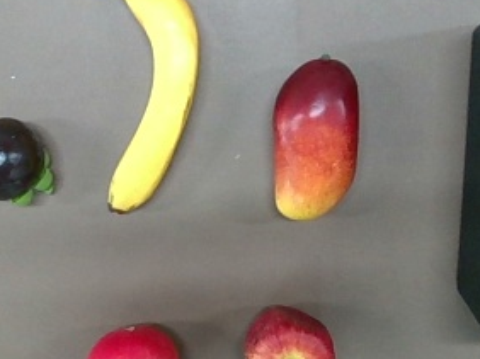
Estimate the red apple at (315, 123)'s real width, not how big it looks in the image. around 6.0 centimetres
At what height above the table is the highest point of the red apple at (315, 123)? around 5.7 centimetres
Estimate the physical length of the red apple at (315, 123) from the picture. around 11.6 centimetres
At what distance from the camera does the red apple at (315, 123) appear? around 46.6 centimetres
